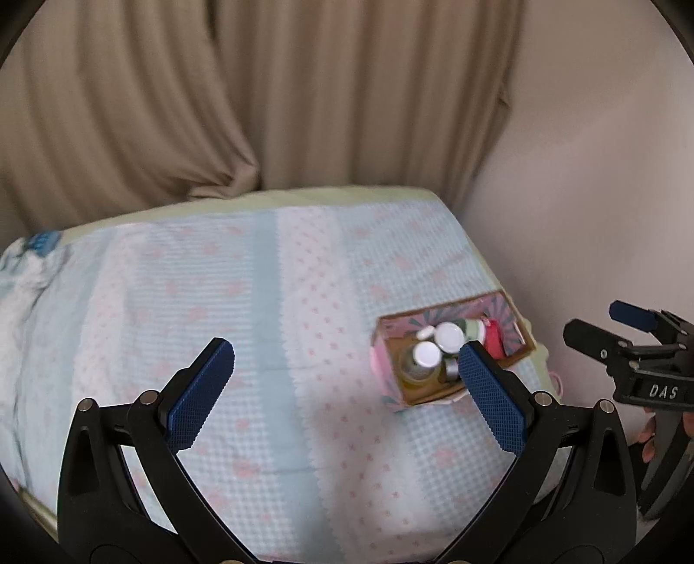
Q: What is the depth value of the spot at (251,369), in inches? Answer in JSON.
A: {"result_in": 19}
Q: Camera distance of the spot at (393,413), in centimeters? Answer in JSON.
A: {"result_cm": 44}
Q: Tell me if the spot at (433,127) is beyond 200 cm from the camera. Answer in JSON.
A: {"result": false}
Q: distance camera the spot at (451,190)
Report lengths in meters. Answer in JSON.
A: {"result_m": 1.00}
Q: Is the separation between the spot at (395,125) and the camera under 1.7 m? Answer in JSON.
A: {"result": true}
